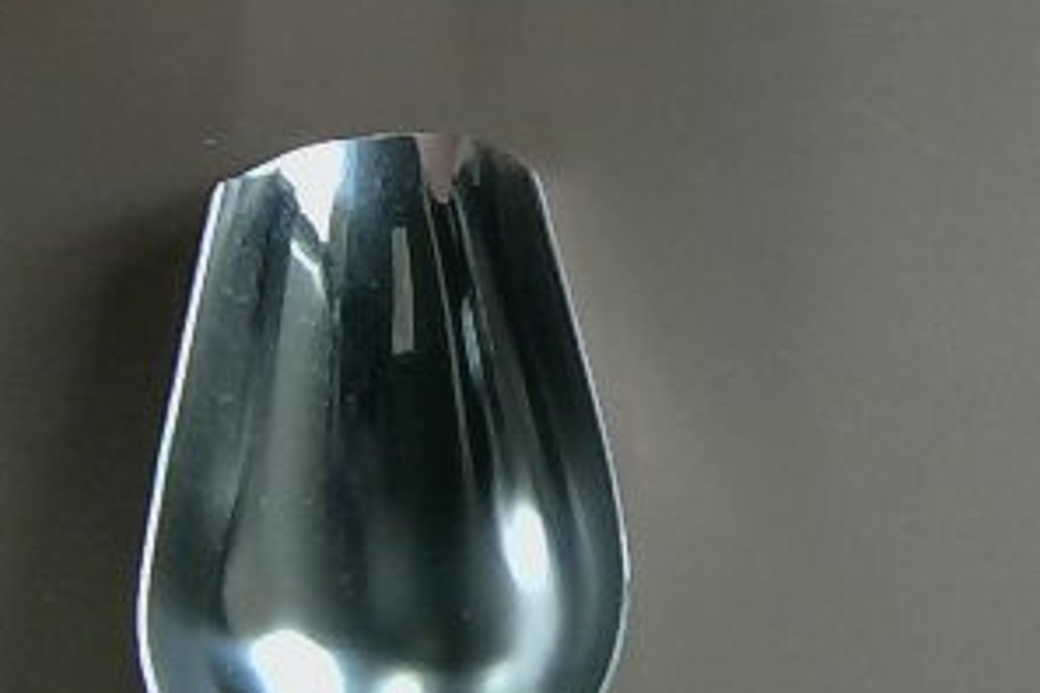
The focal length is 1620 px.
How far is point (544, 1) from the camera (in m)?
0.365
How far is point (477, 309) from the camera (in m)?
0.345
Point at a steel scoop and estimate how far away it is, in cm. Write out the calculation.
Location: (383, 586)
Endpoints: (146, 564), (616, 639)
Size in pixels = sqrt((616 - 146)**2 + (639 - 564)**2) = 476 px
Real size ~ 9.6 cm
Depth = focal length * real size / size in pixels = 1620 * 9.6 / 476 = 32.7 cm
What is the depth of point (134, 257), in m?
0.362
